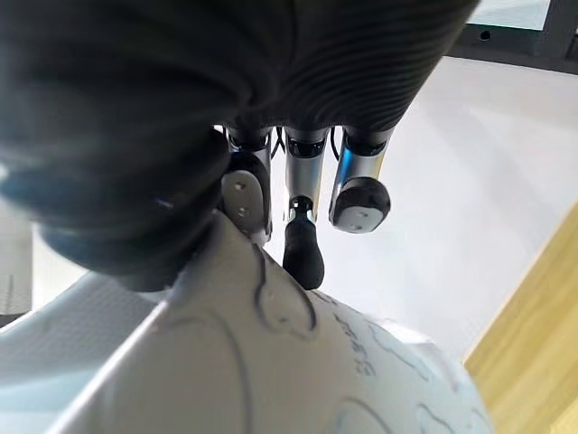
Operator: Is the spot at x=570, y=326 nearer the camera than the spot at x=311, y=390 is?
Robot: no
Operator: Is the spot at x=310, y=145 nearer the camera than the spot at x=297, y=99 is?
Robot: no
Operator: Is the spot at x=526, y=70 nearer the camera than the spot at x=187, y=223 is?
Robot: no
Operator: From where this photo was taken, how far away is the spot at x=52, y=386?
Robot: about 6.8 centimetres
Operator: How distant is the spot at x=297, y=99 from the spot at x=570, y=326?
Robot: about 28.6 centimetres
Operator: What distance is there between the spot at x=310, y=145 and the spot at x=311, y=390?
Robot: about 8.9 centimetres
